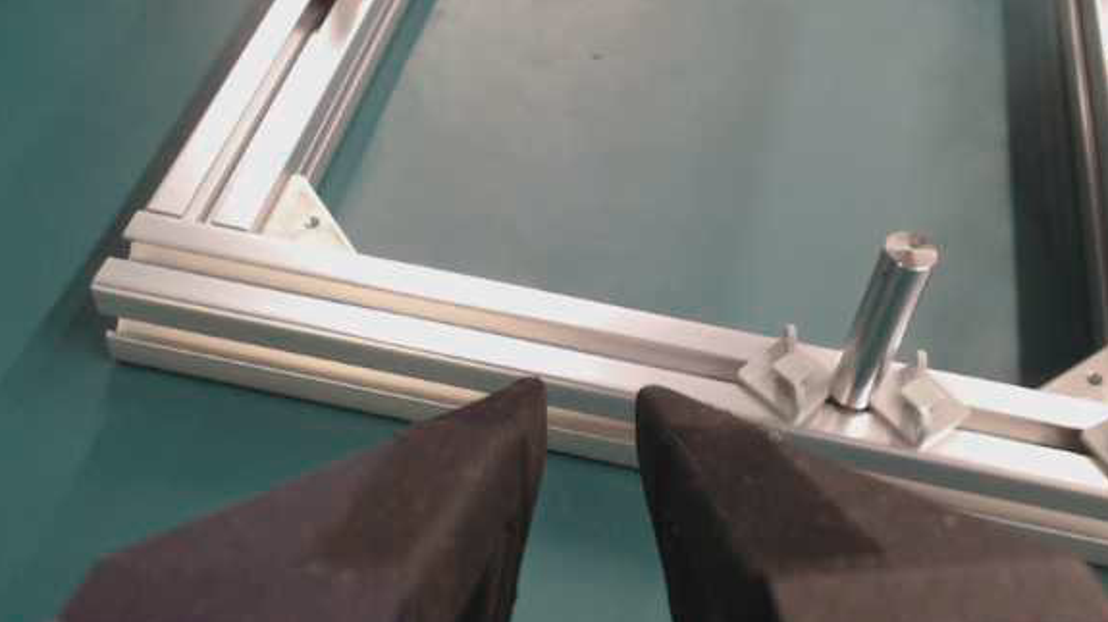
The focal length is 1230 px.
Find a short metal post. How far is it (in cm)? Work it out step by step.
Pixel: (910, 257)
Endpoints: (859, 310), (904, 330)
Size in the image = √((904 − 859)² + (330 − 310)²) = 49 px
Real size ≈ 1.1 cm
Depth = focal length × real size ÷ size in the image = 1230 × 1.1 ÷ 49 = 27.6 cm
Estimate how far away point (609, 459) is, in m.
0.324
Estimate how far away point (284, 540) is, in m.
0.088
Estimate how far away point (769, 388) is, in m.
0.308
